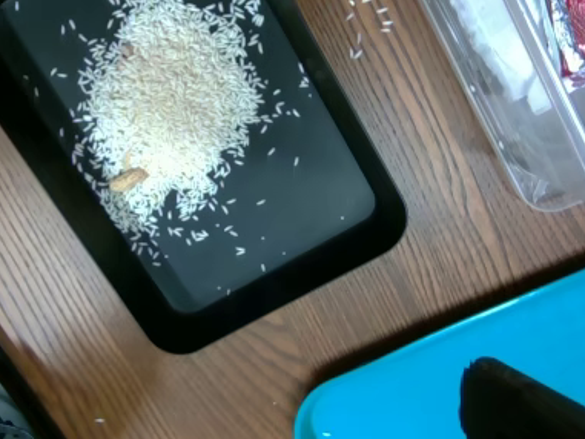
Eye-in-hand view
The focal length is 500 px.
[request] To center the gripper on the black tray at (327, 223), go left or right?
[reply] To reach the black tray at (327, 223), the hand has to go right.
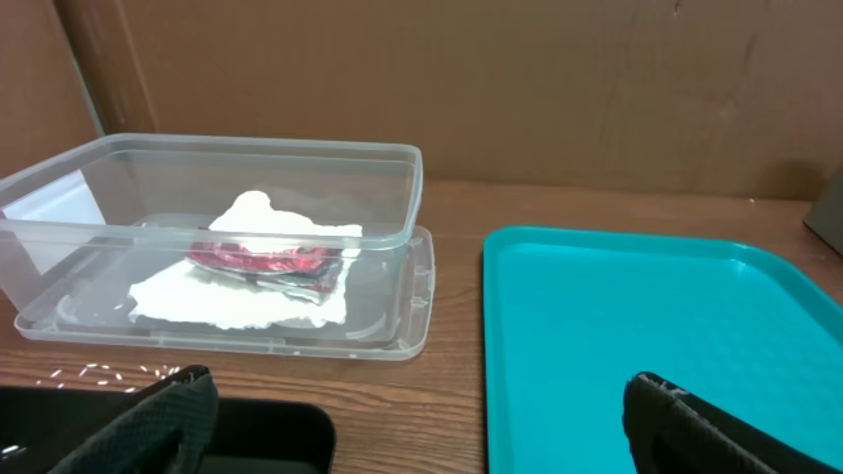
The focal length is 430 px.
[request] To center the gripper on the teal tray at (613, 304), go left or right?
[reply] To reach the teal tray at (613, 304), the hand has to go right.
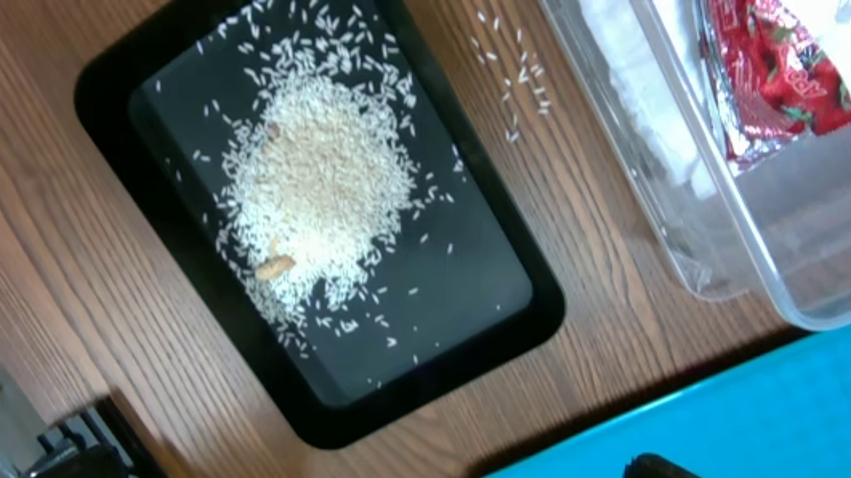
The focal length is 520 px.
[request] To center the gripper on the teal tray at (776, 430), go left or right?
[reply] To reach the teal tray at (776, 430), the hand has to go right.
